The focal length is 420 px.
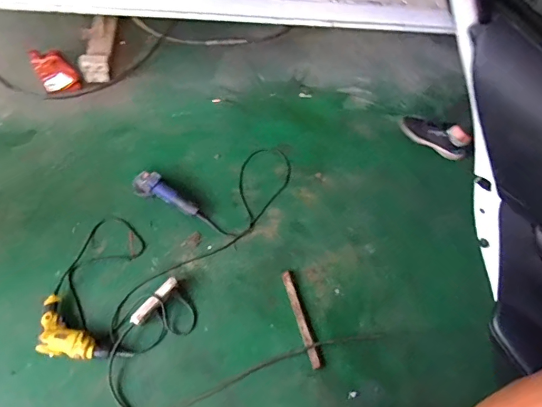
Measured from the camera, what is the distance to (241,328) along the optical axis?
1.366 metres

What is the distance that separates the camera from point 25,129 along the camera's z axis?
6.795 ft

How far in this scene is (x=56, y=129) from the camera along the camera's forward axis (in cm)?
177.4

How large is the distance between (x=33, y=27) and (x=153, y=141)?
0.804 metres

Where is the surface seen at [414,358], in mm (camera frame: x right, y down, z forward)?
(420, 454, 1207)

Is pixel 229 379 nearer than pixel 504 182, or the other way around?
pixel 504 182

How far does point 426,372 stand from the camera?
1.191m

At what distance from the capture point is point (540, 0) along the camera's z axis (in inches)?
13.86

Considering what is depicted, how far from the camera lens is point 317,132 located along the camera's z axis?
1943 millimetres

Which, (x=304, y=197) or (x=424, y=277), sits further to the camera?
(x=304, y=197)

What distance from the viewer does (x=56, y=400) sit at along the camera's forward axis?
1.264m

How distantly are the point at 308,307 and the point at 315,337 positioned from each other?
0.106 metres

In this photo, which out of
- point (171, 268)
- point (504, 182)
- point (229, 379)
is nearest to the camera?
point (504, 182)

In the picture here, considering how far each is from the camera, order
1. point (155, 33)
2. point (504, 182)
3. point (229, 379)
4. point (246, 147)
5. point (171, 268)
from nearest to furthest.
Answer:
point (504, 182), point (229, 379), point (171, 268), point (246, 147), point (155, 33)

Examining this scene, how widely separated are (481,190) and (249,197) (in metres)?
1.132

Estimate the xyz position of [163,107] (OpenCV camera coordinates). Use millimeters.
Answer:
(-510, -458, 2043)

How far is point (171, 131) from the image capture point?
6.705 ft

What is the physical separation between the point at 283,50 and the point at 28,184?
4.191 ft

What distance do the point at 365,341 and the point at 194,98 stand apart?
132.4 cm

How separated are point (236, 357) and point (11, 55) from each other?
1.882 m

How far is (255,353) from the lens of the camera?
133.5cm

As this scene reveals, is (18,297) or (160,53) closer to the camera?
(18,297)

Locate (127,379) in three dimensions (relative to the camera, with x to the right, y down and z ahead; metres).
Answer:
(-0.426, 0.524, 1.287)
